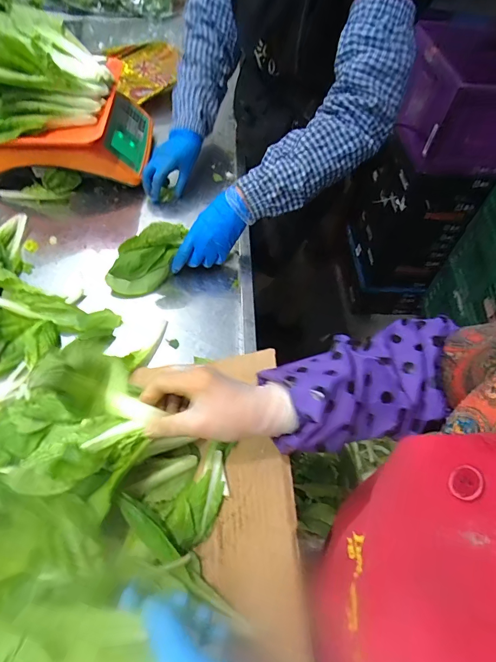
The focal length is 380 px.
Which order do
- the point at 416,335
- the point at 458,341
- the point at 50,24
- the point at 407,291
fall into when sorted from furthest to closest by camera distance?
the point at 407,291 > the point at 50,24 > the point at 416,335 > the point at 458,341

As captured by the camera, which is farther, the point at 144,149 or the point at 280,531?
the point at 144,149

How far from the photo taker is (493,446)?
206 mm

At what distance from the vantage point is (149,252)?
57.6cm

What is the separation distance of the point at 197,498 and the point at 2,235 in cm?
50.9

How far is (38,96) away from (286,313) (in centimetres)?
111.3

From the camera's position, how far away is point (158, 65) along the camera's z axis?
0.940 meters

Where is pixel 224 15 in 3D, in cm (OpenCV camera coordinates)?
(-4.0, -55.3, 67.1)

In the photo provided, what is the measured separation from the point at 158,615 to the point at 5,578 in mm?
172

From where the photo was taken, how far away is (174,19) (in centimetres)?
107.2

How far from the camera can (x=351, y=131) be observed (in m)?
0.527

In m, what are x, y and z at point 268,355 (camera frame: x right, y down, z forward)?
(0.027, 0.032, 0.512)

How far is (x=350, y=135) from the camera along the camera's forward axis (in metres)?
0.529

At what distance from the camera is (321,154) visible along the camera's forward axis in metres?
0.533

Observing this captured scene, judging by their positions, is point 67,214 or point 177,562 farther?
point 67,214

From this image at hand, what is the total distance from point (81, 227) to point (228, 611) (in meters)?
0.612

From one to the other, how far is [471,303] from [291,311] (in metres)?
0.656

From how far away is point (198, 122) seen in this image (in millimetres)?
696

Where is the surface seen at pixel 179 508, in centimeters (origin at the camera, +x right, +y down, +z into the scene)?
(-7.5, 19.6, 42.2)

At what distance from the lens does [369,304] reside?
1.496 meters

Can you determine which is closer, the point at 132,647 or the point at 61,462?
the point at 132,647

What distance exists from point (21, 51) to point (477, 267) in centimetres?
123.4

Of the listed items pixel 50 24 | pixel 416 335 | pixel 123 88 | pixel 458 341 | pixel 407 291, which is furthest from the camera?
pixel 407 291
